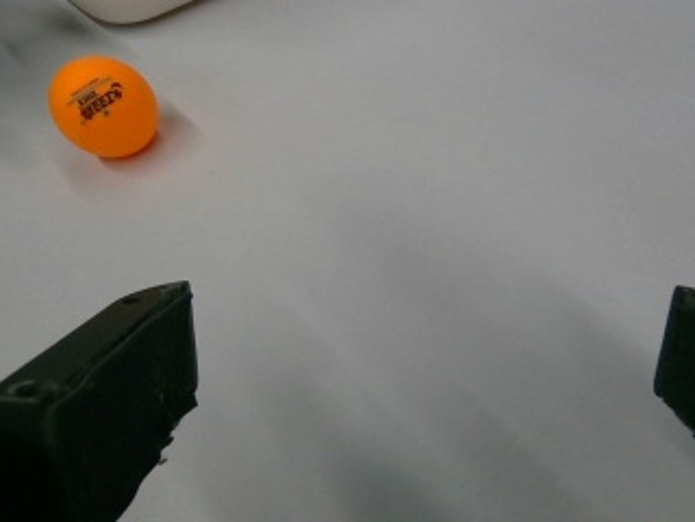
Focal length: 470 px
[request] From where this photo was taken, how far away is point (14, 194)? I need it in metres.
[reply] 0.212 meters.
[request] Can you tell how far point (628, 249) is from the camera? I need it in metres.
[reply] 0.156 meters.
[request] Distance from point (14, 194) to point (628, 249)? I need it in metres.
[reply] 0.248 meters.
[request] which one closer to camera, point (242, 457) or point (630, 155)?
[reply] Point (242, 457).
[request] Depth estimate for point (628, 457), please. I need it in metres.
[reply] 0.119 meters.
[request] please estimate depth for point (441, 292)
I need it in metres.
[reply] 0.156 meters.
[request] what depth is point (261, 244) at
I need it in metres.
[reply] 0.178 meters.
